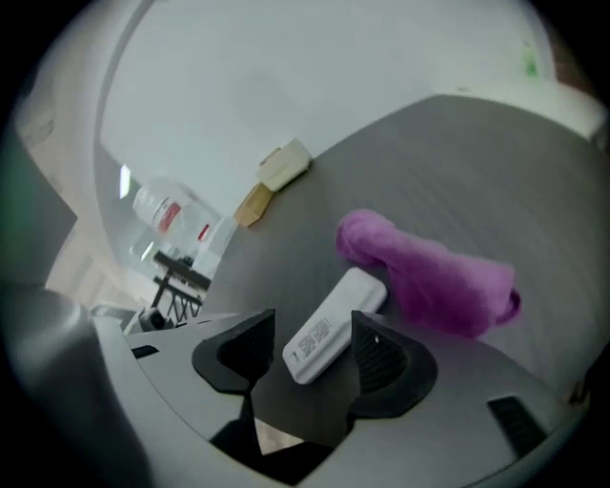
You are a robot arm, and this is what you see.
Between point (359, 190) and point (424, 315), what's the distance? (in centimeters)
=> ~22.3 cm
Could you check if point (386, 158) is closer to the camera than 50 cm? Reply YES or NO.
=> YES.
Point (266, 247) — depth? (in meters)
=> About 0.367 m from the camera.
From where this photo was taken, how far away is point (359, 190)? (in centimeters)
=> 24.9 cm.
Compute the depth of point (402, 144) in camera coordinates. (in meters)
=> It's roughly 0.244 m from the lens.
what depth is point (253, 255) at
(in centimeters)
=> It's roughly 39.6 cm from the lens.
